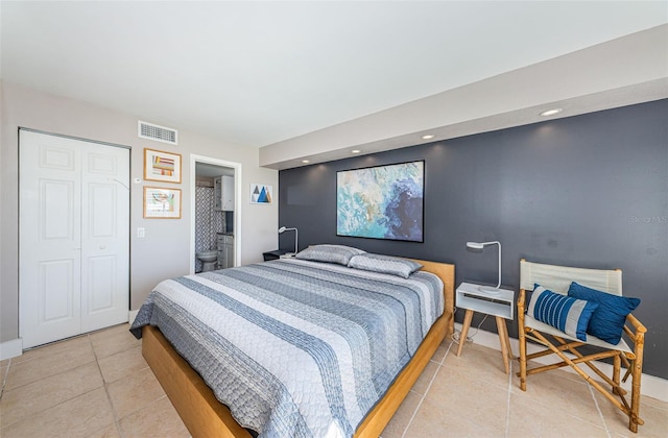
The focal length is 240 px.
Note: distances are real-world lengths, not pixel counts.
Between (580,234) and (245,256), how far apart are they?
4094 mm

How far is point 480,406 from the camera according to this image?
67.7 inches

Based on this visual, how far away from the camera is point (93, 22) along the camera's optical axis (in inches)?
59.9

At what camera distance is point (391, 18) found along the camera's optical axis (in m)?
1.48

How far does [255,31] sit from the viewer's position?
5.22 feet

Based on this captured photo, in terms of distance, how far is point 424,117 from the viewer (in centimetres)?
244

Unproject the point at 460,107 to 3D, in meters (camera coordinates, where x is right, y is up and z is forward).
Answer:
(1.15, 1.01, 2.22)

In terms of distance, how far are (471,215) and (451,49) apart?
1.57 meters

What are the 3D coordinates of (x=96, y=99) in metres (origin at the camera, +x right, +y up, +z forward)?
(-2.45, 1.23, 2.53)

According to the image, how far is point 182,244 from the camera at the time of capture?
11.0 ft

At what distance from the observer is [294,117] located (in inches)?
116

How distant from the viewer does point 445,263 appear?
9.05ft

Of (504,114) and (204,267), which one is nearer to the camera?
(504,114)

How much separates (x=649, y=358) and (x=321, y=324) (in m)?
2.50

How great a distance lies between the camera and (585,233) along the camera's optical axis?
2.04 metres

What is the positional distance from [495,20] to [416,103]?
101cm

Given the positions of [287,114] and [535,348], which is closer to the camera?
[535,348]

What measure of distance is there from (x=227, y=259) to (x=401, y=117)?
391 centimetres

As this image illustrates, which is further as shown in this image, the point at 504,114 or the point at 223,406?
the point at 504,114

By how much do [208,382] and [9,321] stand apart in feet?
7.96

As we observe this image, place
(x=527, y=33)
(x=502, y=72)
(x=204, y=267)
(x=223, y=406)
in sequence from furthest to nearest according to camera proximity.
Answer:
1. (x=204, y=267)
2. (x=502, y=72)
3. (x=527, y=33)
4. (x=223, y=406)

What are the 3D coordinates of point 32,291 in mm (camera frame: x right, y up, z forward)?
(-2920, -703, 2375)

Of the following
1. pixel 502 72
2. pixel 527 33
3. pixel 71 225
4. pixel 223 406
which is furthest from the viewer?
pixel 71 225
